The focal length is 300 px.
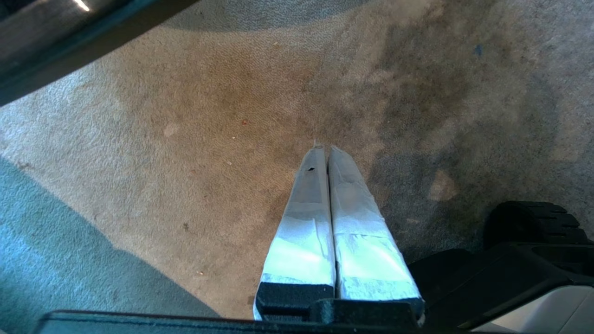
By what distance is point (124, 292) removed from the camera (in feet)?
1.821

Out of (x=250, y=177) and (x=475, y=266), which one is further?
(x=250, y=177)

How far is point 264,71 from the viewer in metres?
0.449

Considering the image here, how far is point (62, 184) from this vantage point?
50.7cm

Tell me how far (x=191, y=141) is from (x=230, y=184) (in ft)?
0.303

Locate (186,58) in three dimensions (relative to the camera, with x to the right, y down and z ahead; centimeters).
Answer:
(-16.6, -17.1, 44.8)

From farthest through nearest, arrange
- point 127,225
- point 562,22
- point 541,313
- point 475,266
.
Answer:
1. point 127,225
2. point 562,22
3. point 475,266
4. point 541,313

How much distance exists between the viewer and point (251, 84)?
0.454 meters

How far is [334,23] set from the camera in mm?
429

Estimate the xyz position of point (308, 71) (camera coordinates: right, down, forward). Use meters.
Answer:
(0.017, -0.151, 0.447)

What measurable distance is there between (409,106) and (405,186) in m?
0.128

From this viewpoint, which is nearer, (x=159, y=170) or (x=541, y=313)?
(x=541, y=313)

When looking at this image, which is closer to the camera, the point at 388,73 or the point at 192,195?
the point at 388,73

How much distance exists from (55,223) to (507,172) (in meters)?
0.773

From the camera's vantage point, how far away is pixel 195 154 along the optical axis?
1.586 feet

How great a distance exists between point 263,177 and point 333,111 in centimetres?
15.4

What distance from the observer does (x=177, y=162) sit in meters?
0.488

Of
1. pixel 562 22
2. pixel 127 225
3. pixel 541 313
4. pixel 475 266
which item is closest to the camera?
pixel 541 313

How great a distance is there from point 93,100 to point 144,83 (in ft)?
0.291

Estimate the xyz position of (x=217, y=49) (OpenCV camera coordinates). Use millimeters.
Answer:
(-118, -182, 443)

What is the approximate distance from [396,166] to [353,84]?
0.480ft

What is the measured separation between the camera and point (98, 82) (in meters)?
0.461

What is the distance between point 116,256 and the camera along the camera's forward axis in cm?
53.7
